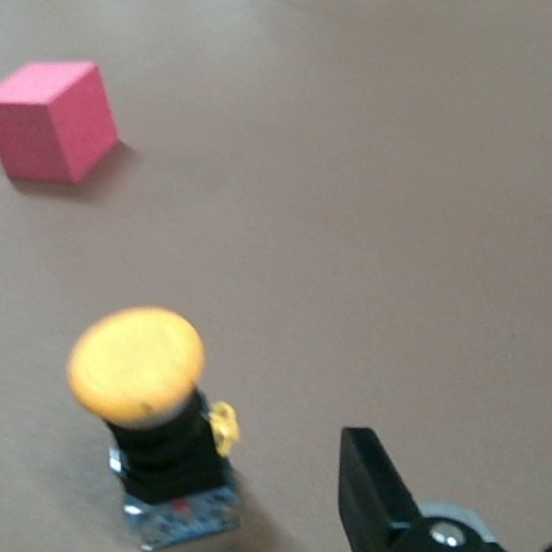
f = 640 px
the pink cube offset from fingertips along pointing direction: 23.4 centimetres
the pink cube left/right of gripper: Left
